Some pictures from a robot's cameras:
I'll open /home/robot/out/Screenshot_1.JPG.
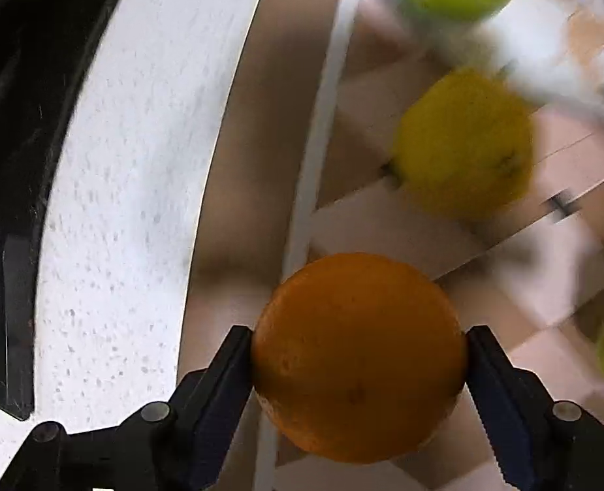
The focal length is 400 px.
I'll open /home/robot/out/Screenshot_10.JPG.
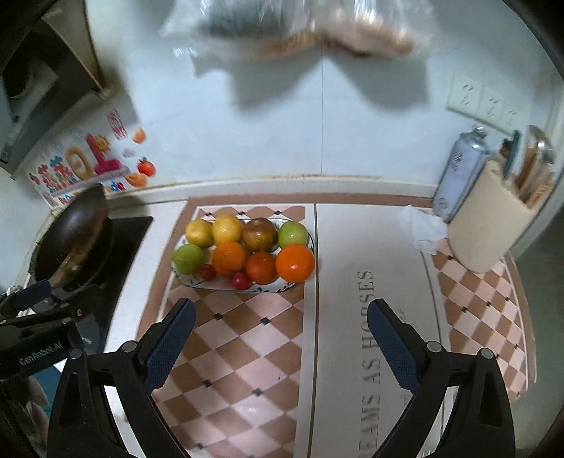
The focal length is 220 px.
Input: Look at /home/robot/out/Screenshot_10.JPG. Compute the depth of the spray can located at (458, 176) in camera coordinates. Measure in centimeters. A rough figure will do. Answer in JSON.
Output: {"answer_cm": 33}
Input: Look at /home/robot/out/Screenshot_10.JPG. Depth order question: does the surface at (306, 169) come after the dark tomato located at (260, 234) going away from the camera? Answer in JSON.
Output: {"answer": true}
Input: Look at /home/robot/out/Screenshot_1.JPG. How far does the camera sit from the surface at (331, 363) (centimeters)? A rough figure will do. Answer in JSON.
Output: {"answer_cm": 9}
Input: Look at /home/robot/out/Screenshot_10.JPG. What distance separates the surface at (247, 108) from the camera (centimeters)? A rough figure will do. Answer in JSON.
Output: {"answer_cm": 36}
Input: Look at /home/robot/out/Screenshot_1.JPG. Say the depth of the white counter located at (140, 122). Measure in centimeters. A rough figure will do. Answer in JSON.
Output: {"answer_cm": 18}
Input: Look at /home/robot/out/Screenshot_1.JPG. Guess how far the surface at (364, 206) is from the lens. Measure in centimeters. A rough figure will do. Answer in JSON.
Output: {"answer_cm": 17}
